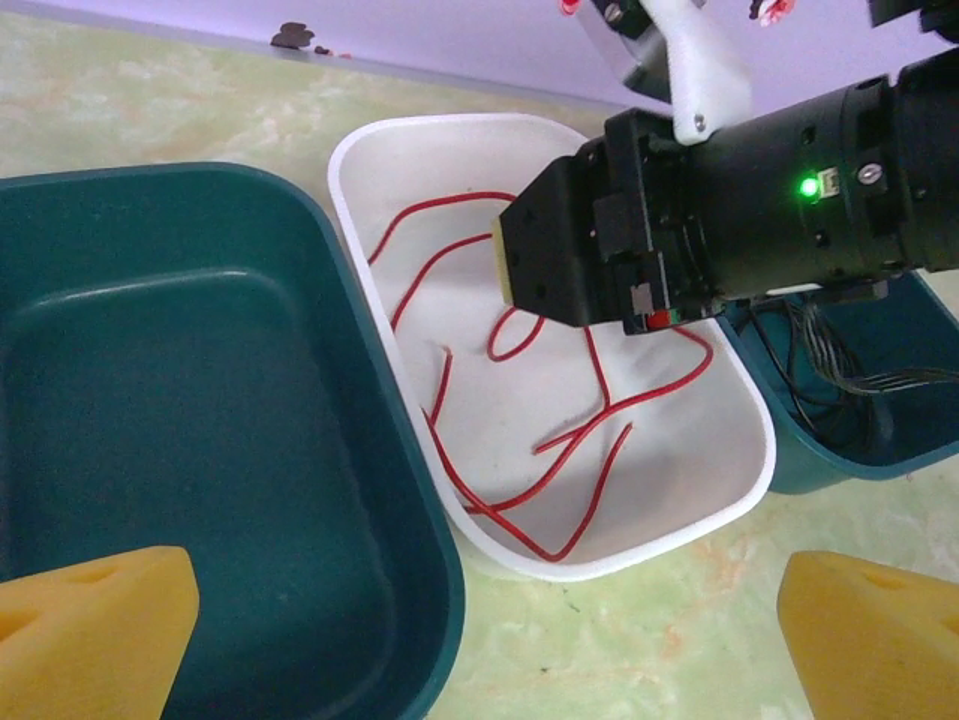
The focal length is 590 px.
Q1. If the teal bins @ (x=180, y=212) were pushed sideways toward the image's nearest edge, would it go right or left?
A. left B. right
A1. A

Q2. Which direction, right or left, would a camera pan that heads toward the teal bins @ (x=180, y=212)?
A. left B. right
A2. A

